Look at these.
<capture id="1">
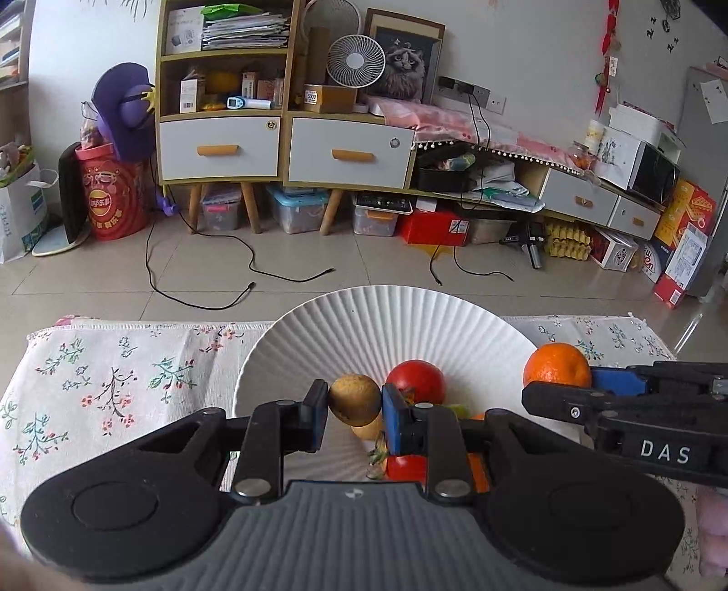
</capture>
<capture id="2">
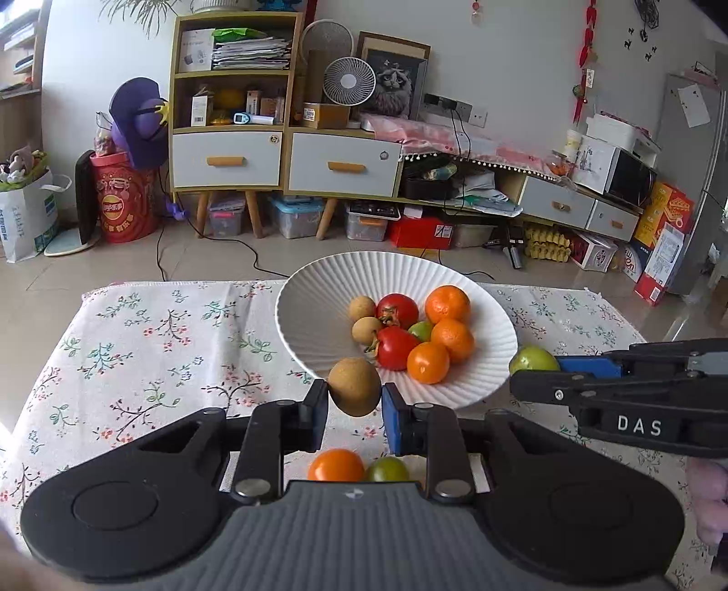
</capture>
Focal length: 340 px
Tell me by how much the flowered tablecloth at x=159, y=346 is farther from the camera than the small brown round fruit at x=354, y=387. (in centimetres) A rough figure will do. 12 centimetres
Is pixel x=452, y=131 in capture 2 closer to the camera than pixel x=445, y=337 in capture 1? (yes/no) no
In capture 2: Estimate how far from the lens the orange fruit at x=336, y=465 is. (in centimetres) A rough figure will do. 18 centimetres
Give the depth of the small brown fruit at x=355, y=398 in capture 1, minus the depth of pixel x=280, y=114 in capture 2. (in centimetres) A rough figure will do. -79 centimetres
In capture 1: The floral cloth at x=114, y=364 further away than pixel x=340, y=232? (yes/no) no
